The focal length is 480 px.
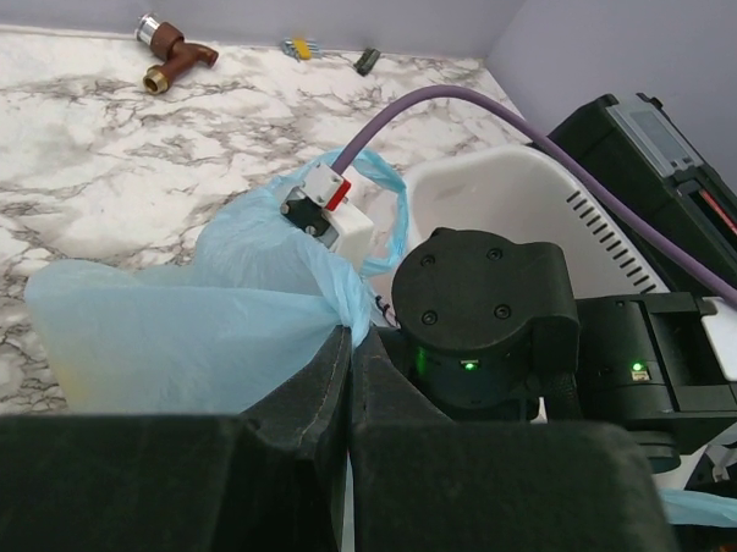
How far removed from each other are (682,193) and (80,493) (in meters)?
0.619

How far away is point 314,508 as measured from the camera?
61mm

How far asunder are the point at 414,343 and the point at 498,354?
0.031 metres

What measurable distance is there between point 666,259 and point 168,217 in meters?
0.524

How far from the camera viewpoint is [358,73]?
2.388ft

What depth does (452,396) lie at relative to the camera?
0.202m

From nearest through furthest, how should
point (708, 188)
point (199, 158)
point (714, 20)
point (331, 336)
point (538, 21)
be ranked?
point (331, 336) < point (199, 158) < point (708, 188) < point (714, 20) < point (538, 21)

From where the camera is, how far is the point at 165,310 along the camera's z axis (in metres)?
0.177

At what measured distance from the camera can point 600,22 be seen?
0.790m

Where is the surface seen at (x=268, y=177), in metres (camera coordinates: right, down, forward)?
(-0.112, -0.111, 0.540)

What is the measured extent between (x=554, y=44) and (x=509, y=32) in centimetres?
10.1

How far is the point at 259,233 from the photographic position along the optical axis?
0.224 metres

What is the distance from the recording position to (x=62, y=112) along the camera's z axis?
466 millimetres

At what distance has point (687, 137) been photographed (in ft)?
2.408

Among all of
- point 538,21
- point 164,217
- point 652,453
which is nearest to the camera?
point 652,453

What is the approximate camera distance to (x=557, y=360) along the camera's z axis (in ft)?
0.636

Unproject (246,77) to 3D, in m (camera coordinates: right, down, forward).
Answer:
(-0.156, -0.253, 0.610)

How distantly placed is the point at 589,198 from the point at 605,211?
0.89 inches

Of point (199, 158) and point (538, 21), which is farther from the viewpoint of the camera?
point (538, 21)

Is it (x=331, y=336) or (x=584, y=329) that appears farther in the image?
(x=584, y=329)

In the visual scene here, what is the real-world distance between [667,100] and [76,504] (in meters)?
0.914

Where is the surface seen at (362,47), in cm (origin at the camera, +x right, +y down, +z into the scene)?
(-1.0, -36.8, 76.7)
